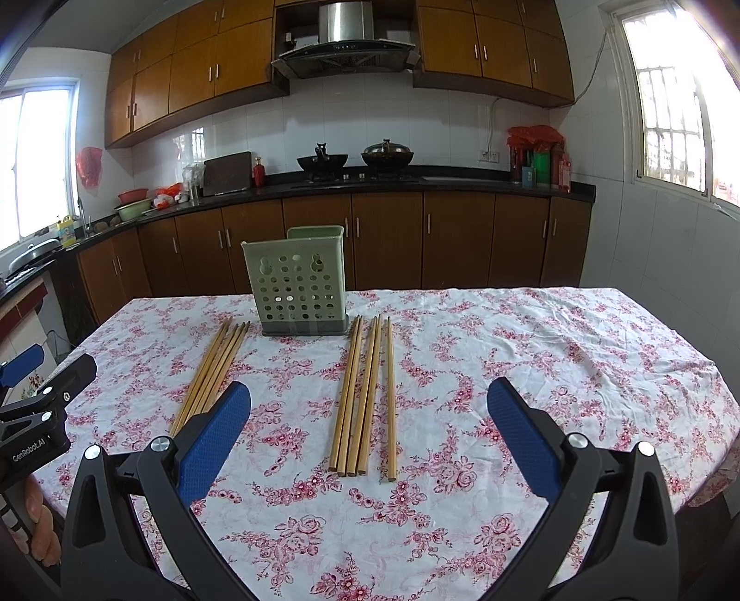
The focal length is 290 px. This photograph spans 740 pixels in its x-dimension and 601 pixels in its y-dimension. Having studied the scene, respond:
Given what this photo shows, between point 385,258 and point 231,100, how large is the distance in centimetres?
153.2

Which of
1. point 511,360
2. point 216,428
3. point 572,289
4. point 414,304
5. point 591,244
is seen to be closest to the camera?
point 216,428

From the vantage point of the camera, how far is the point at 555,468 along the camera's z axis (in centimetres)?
5.5

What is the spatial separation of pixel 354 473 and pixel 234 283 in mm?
1648

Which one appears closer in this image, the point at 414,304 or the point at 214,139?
the point at 414,304

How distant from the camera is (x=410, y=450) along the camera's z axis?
227mm

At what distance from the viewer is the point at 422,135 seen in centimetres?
173.7

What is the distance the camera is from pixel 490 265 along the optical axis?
1.559 metres

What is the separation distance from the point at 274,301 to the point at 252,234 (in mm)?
1283

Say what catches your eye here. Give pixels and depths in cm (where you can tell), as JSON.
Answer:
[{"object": "pale green perforated utensil holder", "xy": [298, 282], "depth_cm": 36.5}, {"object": "floral tablecloth", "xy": [508, 370]}]

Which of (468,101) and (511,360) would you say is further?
(468,101)

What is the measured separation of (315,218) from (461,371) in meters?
1.313

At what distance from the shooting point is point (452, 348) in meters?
0.366

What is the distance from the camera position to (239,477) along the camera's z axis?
194mm

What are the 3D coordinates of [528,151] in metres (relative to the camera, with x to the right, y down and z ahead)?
(1.124, -1.059, 1.597)

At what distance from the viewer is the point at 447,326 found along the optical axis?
415mm

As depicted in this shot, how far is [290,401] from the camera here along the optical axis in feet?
0.929

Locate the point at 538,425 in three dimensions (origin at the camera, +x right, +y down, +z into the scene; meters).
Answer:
(0.053, 0.039, 0.072)
